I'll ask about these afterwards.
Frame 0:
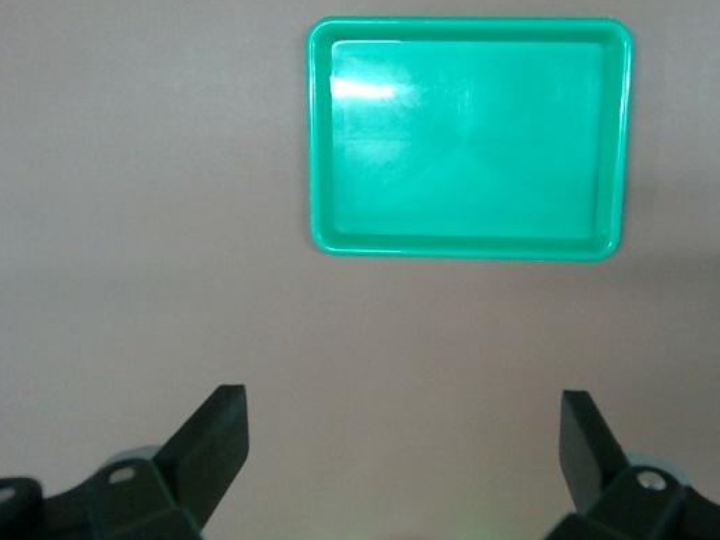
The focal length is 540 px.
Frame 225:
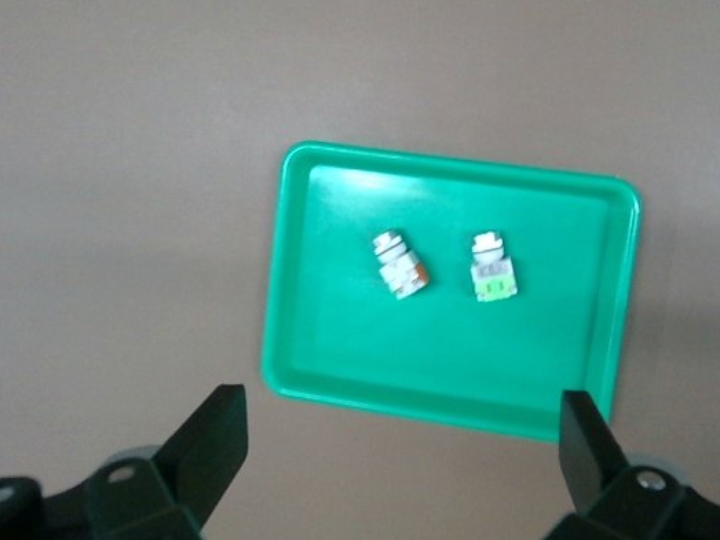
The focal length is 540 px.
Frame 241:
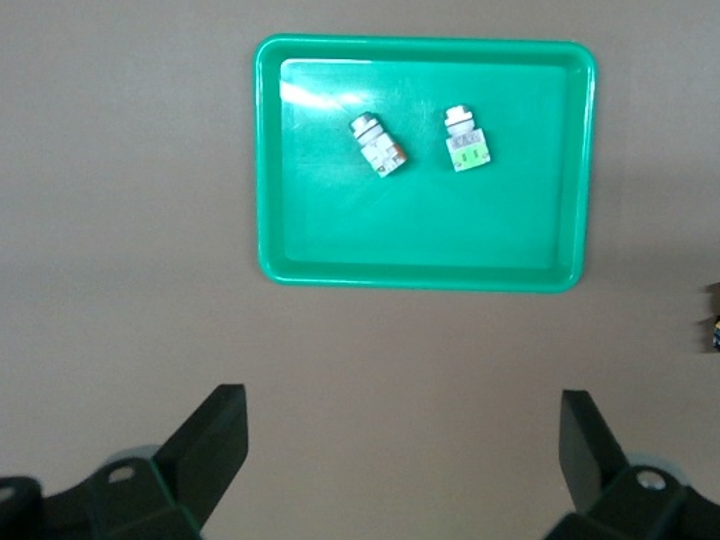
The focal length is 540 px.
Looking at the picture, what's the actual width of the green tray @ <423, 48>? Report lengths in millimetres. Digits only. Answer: 341
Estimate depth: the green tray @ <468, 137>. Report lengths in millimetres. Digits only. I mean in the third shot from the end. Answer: 588
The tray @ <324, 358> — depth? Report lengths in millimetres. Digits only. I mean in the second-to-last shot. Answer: 543
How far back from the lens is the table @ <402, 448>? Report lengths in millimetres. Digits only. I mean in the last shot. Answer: 618
